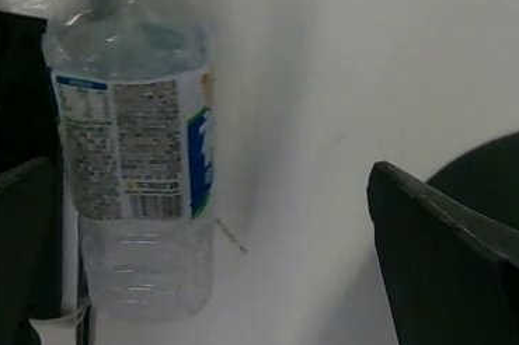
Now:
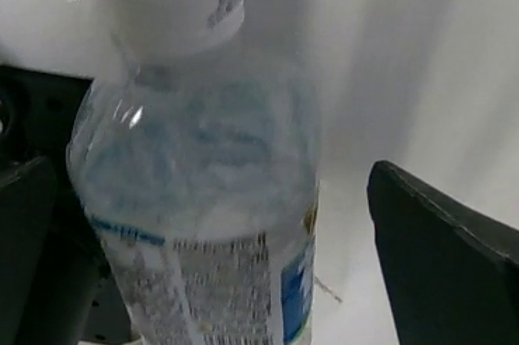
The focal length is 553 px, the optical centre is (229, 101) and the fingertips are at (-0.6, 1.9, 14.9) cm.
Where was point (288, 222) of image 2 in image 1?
[189, 74]
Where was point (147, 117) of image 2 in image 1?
[100, 2]
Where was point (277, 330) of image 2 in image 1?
[185, 190]
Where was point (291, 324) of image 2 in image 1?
[196, 194]
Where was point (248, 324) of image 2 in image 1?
[164, 180]
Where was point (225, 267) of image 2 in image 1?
[148, 112]
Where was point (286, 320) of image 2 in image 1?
[193, 185]
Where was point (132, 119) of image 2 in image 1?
[90, 5]
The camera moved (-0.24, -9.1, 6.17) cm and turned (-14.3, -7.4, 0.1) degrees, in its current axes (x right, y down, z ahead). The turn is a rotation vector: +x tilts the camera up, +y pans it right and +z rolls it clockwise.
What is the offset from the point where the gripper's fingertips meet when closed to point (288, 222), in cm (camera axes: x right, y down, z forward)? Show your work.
In image 1: (189, 74)
Lens distortion: small
Without the rotation = (189, 74) rotated by (14.3, 7.4, -0.1) degrees = (261, -69)
Disparity in y = -69 - 222 = -291 px
Pixels from centre = -69 - 101 = -170 px
Depth = (focal length × move down - pixels from centre × move ahead) / disparity = (553 × (-9.1) - (-170) × 6.17) / (-291) = (-5032.3 - (-1048.9)) / (-291) = -3983.4 / (-291) = 13.7 cm
Right of the camera = (x - centre x) × depth / focal length = (288 - 229) × 13.7 / 553 = 1.5 cm
Down from the camera = (y - centre y) × depth / focal length = (222 - 101) × 13.7 / 553 = 3.0 cm
Offset = (right, down, depth) - fingertips = (1.5, 3.0, 13.7) - (-0.6, 1.9, 14.9) = (2.1, 1.1, -1.2) cm
Between the fingers? maybe
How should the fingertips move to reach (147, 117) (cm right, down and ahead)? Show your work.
In image 1: (100, 2)
Lens distortion: small
Without the rotation = (100, 2) rotated by (14.3, 7.4, -0.1) degrees = (166, -146)
Disparity in y = -146 - 117 = -263 px
Pixels from centre = -146 - 101 = -247 px
Depth = (focal length × move down - pixels from centre × move ahead) / disparity = (553 × (-9.1) - (-247) × 6.17) / (-263) = (-5032.3 - (-1523.99)) / (-263) = -3508.31 / (-263) = 13.3 cm
Right of the camera = (x - centre x) × depth / focal length = (147 - 229) × 13.3 / 553 = -2.0 cm
Down from the camera = (y - centre y) × depth / focal length = (117 - 101) × 13.3 / 553 = 0.4 cm
Offset = (right, down, depth) - fingertips = (-2.0, 0.4, 13.3) - (-0.6, 1.9, 14.9) = (-1.4, -1.5, -1.6) cm
Between the fingers? no
